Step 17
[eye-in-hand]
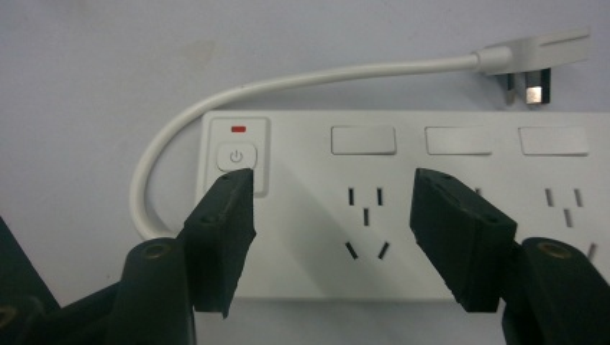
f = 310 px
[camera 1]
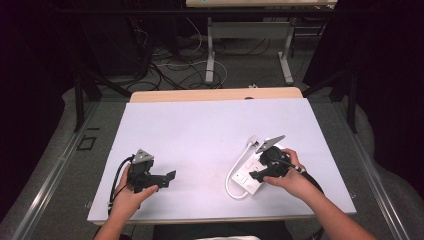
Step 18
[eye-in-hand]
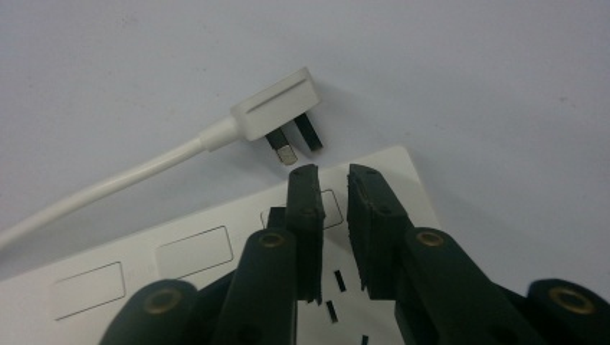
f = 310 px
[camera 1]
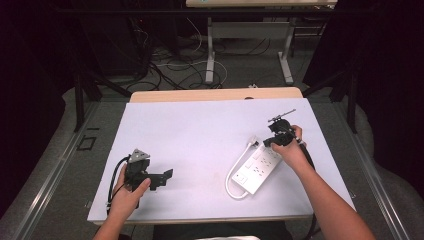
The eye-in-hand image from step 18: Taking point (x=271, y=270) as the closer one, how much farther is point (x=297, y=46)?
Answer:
4.1 inches
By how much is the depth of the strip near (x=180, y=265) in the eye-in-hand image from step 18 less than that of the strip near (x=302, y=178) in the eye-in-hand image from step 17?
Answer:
0.9 inches
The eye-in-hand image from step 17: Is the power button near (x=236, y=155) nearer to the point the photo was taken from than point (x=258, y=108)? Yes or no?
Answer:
Yes
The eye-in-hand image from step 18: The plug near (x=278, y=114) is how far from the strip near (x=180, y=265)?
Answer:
2.7 inches
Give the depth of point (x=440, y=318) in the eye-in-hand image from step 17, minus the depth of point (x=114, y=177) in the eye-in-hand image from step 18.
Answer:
0.8 inches
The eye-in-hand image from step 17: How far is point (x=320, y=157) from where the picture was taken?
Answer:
5.7 inches
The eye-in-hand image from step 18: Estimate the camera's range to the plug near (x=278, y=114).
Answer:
4.8 inches
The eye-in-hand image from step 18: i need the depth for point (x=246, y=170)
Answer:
6.0 inches
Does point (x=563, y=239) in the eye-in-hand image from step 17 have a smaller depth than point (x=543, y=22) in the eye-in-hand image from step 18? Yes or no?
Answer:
Yes
